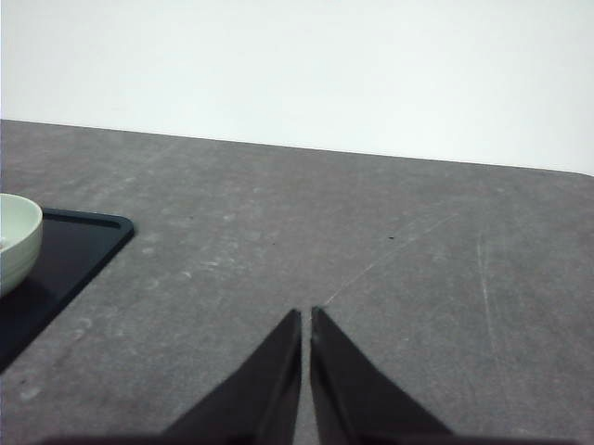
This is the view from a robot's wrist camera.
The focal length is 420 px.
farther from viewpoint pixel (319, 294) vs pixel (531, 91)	pixel (531, 91)
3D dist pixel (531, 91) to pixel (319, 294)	51.2 centimeters
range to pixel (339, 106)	68.9 centimeters
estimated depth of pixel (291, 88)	68.3 centimeters
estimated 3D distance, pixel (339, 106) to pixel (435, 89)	15.3 centimeters
